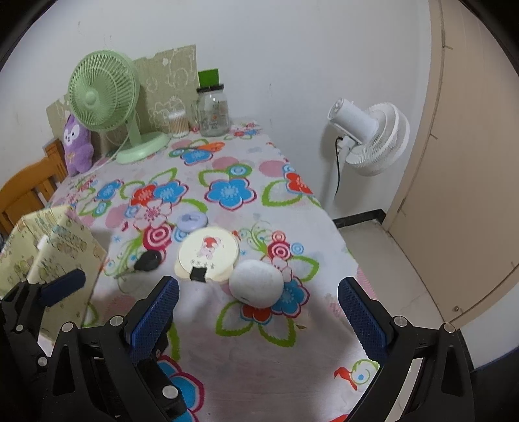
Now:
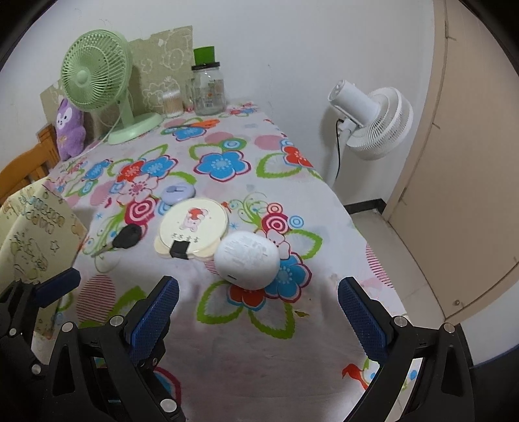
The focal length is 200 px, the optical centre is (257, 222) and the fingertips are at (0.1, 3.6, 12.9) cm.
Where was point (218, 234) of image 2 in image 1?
[230, 261]
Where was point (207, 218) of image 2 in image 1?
[220, 246]
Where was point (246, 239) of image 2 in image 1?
[255, 267]
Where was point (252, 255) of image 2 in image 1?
[261, 280]
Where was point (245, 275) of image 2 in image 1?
[255, 296]
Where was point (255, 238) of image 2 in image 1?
[262, 266]
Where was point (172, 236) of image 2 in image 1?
[190, 262]
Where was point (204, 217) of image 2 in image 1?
[218, 246]
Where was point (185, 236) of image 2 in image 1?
[202, 263]
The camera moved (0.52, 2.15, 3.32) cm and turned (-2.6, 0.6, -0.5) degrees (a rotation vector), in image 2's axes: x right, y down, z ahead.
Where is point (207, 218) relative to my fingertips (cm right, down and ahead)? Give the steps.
Same point in image 1: (220, 246)
Lens distortion: small
Without the rotation = (220, 246) rotated by (2.6, -0.6, 0.5) degrees = (218, 237)
Shift in y = 237 - 218 = 19 px
Pixels from centre = 237 - 222 = 15 px
Depth = (focal length · move down - pixels from centre · move ahead) / shift = (200 · 2.15 - 15 · 3.32) / 19 = (430 - 49.8) / 19 = 380.2 / 19 = 20.0 cm
Right of the camera ≈ -5.2 cm
Down from the camera ≈ -0.4 cm
Offset = (right, down, depth) - fingertips = (-5.2, -0.4, 20.0) - (0.1, 3.6, 12.9) = (-5.3, -4.0, 7.1) cm
Between the fingers? no
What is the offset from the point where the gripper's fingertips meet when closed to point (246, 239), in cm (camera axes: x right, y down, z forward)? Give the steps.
Same point in image 1: (255, 267)
Lens distortion: small
Without the rotation = (255, 267) rotated by (2.6, -0.6, 0.5) degrees = (253, 258)
Shift in y = 258 - 239 = 19 px
Pixels from centre = 258 - 222 = 36 px
Depth = (focal length · move down - pixels from centre · move ahead) / shift = (200 · 2.15 - 36 · 3.32) / 19 = (430 - 119.52) / 19 = 310.48 / 19 = 16.3 cm
Right of the camera = (x - centre x) · depth / focal length = (246 - 257) · 16.3 / 200 = -0.9 cm
Down from the camera = (y - centre y) · depth / focal length = (239 - 222) · 16.3 / 200 = 1.4 cm
Offset = (right, down, depth) - fingertips = (-0.9, 1.4, 16.3) - (0.1, 3.6, 12.9) = (-1.0, -2.2, 3.4) cm
Between the fingers? no
